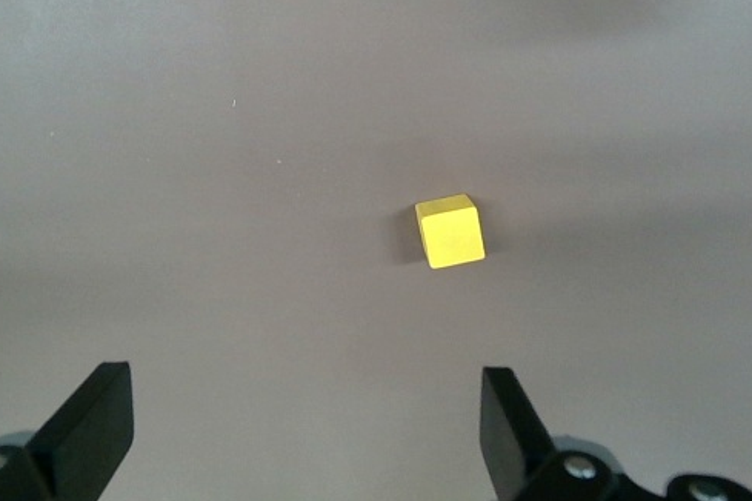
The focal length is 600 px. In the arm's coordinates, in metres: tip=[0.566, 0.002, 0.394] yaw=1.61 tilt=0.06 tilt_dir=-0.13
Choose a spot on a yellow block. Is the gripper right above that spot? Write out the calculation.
Yellow block: at (448, 220)
Where the gripper would land: (339, 156)
Error right in the image ≈ 0.095 m
Error up in the image ≈ -0.051 m
Image right, in the arm's axes = (cos(yaw), sin(yaw)) = (cos(1.61), sin(1.61)) = (-0.039, 0.999)
Image up, in the arm's axes = (-sin(yaw), cos(yaw)) = (-0.999, -0.039)
Move = error right * image right + error up * image up = 0.095 * (-0.039, 0.999) + (-0.051) * (-0.999, -0.039) = (0.047, 0.097) m
Target = tip + move = (0.566, 0.002) + (0.047, 0.097) = (0.613, 0.099) m
Length of the move = sqrt(0.047^2 + 0.097^2) = 0.108 m
Lined up (within 0.02 m)? 0.108 >= 0.02, so no
